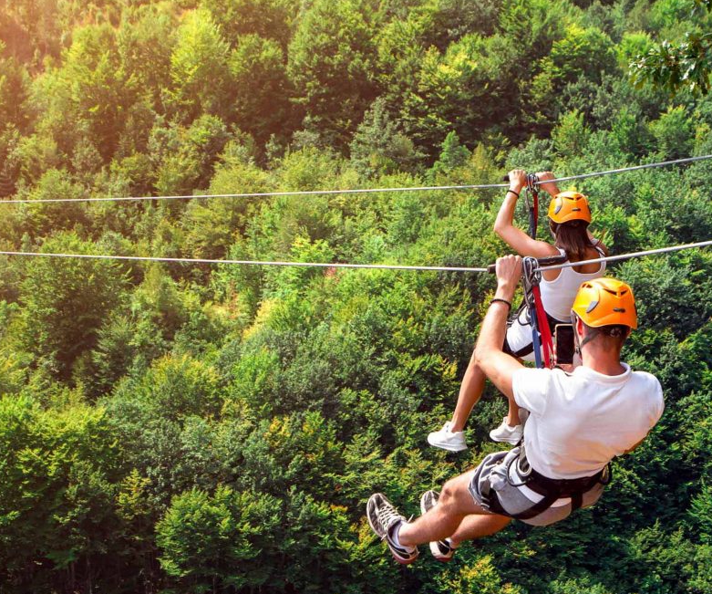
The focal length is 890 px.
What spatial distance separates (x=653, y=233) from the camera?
35908mm

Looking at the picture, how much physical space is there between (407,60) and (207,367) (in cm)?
2418

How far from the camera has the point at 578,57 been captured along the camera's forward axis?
47685mm

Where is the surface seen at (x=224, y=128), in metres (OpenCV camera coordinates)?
(-7.18, -9.23, 48.66)

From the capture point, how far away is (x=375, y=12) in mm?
50818

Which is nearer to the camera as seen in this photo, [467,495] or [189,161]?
[467,495]

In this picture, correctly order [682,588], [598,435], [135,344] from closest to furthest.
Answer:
[598,435], [682,588], [135,344]

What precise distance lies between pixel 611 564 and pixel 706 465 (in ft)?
17.2

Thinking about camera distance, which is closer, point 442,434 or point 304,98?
point 442,434

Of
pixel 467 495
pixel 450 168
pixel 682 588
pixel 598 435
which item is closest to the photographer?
pixel 598 435

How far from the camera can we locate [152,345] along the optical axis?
3485 cm

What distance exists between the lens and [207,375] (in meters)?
29.3

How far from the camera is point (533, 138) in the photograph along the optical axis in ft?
144

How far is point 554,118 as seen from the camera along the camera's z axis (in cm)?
4656

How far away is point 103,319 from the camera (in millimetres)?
36307

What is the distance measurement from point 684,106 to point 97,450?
3469 centimetres

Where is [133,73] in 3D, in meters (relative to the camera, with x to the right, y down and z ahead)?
(-12.69, -12.74, 50.76)

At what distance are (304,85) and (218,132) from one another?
544 centimetres

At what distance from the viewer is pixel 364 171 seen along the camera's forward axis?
44.5 m

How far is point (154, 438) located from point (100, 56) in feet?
101

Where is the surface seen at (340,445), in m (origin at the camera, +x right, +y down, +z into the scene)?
(-0.49, 4.68, 27.98)

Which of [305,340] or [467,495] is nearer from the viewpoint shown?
[467,495]

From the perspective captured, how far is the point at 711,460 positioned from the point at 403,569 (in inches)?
462
